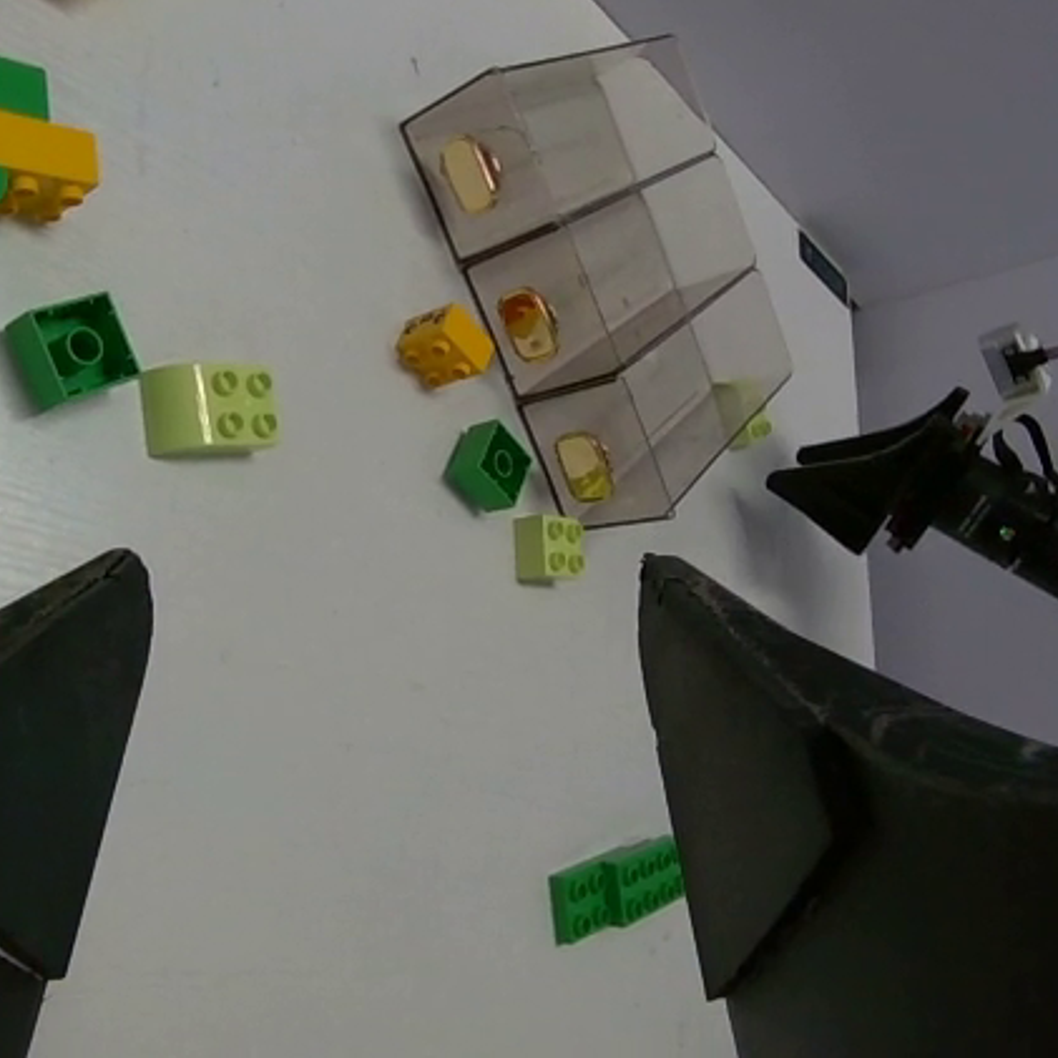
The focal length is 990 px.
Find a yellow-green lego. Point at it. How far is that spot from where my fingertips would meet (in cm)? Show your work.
Where the fingertips would meet: pixel (390, 575), depth ≈ 14.9 cm
Yellow-green lego: pixel (202, 405), depth ≈ 36.5 cm
Forward = object depth − fingertip depth = 36.5 − 14.9 = 21.6 cm
Right of the fingertips ≈ -7.7 cm
Down from the fingertips ≈ -3.8 cm
Straight-line distance = √(forward² + right² + down²) = √(21.6² + (-7.7)² + (-3.8)²) = 23.2 cm
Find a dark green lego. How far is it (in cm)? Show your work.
Location: (74, 353)
Opposite edges: (21, 369), (121, 329)
Apparent span = √((121 − 21)² + (369 − 329)²) = 108 px
Real span ≈ 3.6 cm
Distance = focal length × real span / apparent span = 990 × 3.6 / 108 = 33.0 cm
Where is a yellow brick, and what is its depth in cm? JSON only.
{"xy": [51, 159], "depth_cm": 32.3}
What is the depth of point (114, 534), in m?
0.35
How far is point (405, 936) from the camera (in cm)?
41.3
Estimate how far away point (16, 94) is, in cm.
31.8
